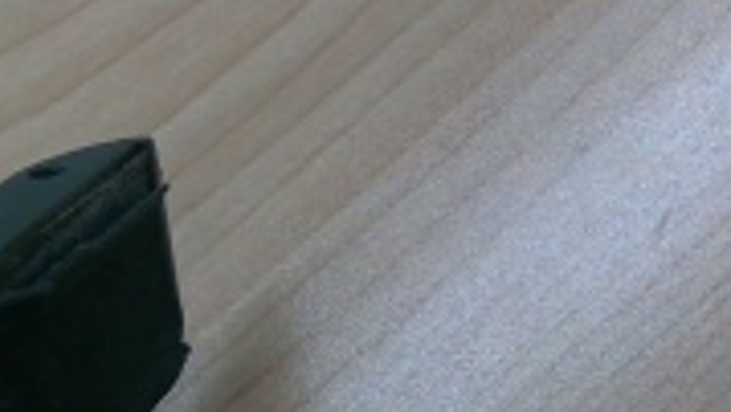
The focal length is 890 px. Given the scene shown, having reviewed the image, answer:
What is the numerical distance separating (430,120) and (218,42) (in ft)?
0.11

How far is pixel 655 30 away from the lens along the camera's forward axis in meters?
0.12

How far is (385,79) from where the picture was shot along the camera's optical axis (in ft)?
0.41

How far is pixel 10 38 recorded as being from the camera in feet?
0.46

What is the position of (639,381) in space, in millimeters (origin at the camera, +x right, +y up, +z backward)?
(32, -21, -100)

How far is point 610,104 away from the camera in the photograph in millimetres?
116

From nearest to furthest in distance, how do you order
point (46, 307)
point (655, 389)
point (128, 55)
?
1. point (46, 307)
2. point (655, 389)
3. point (128, 55)

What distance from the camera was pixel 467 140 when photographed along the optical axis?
118mm

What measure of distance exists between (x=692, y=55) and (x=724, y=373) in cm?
4.5

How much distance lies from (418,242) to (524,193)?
15 millimetres

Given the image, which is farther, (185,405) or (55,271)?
(185,405)

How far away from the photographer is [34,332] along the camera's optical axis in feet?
0.25

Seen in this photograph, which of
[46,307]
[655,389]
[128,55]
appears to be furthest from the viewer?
[128,55]

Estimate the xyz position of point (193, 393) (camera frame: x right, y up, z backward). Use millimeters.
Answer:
(-20, -22, -112)

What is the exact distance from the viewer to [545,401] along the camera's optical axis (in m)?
0.10

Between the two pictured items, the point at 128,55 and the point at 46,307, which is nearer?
the point at 46,307

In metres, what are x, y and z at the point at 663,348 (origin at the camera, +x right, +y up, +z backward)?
(0.035, -0.017, -0.101)

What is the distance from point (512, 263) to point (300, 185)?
3.0 cm

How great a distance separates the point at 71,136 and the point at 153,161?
43 mm

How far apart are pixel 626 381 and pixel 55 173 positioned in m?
0.06

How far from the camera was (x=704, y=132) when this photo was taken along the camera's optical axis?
0.11 m

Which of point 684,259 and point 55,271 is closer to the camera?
point 55,271

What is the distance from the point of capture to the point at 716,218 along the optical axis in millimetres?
106
